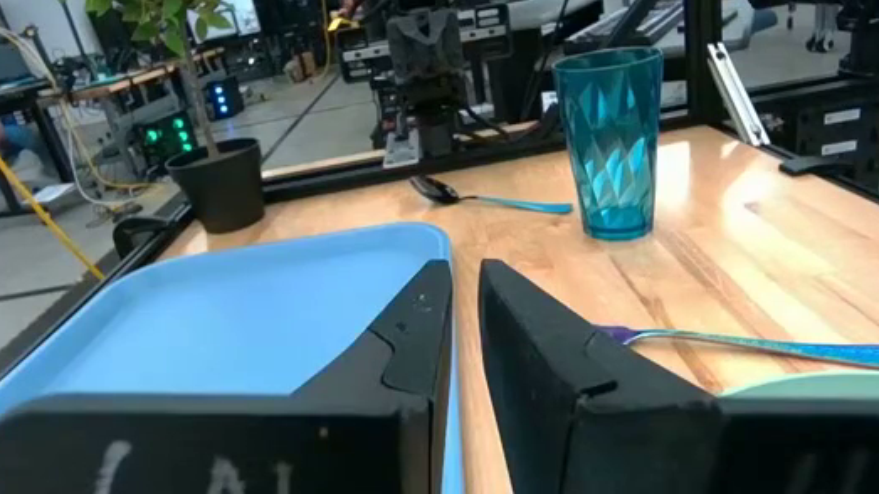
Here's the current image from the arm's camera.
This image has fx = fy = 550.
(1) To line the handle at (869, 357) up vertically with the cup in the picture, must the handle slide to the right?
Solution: no
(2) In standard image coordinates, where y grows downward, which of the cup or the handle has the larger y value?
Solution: the handle
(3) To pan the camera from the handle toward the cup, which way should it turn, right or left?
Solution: left
